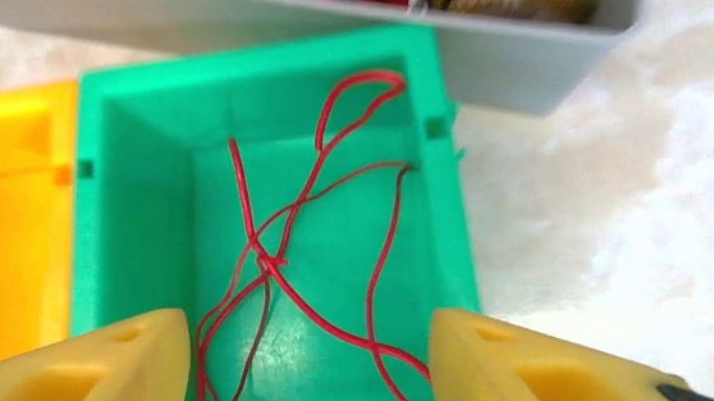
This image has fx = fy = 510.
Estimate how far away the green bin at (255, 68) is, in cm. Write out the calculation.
True size ≈ 12.0 cm
Opposite edges: (74, 235), (468, 235)
Size in the image = 468 − 74 = 394 px
Distance from the camera = focal length × true size / size in the image = 510 × 12.0 / 394 = 15.5 cm
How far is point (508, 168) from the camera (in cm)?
21.5
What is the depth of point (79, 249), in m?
0.157
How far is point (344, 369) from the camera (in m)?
0.205
